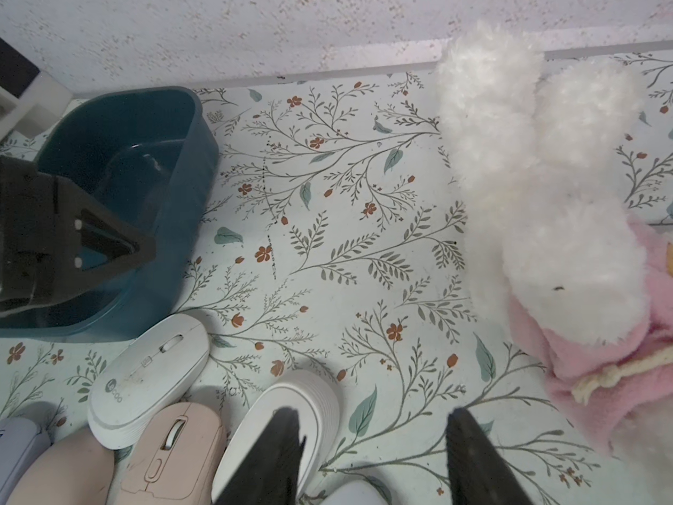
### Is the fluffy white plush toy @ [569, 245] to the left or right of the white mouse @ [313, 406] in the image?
right

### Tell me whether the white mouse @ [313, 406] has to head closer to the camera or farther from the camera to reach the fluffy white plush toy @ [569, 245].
closer

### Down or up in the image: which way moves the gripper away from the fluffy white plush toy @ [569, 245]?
down

